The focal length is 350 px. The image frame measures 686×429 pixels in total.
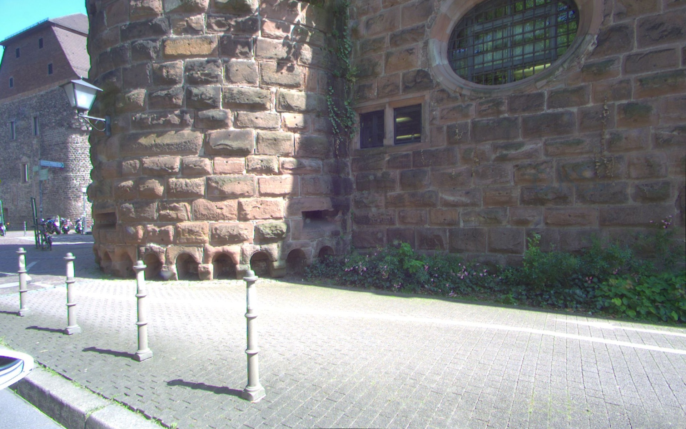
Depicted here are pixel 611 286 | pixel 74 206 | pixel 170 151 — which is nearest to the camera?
pixel 611 286

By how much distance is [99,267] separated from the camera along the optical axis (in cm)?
859

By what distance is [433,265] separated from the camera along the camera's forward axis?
6.32 m

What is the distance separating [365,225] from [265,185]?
243 cm

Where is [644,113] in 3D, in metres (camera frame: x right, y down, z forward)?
(4.61, -1.58, 5.38)

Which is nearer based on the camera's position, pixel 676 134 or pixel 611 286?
pixel 611 286

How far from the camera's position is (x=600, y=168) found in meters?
5.69

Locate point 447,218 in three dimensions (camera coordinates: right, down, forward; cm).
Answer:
(208, -4, 700)

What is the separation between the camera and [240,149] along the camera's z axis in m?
6.72

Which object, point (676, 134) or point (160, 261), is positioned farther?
point (160, 261)

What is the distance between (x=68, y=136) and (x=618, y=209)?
44242 millimetres

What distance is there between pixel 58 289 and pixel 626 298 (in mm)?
9077

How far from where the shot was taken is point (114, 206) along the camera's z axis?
7.23 m

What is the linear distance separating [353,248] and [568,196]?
4.32 meters

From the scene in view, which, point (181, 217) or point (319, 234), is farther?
point (319, 234)

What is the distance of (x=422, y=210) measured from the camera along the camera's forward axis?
7.28 metres

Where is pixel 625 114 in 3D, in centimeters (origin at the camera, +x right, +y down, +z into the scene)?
(444, -162, 553)

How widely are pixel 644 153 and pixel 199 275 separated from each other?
802 centimetres

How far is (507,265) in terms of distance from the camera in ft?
21.4

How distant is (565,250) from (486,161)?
2.02m

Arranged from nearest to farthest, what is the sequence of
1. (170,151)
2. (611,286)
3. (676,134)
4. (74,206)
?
1. (611,286)
2. (676,134)
3. (170,151)
4. (74,206)

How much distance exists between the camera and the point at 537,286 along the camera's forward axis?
17.1ft

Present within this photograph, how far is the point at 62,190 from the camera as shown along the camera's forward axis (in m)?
35.5
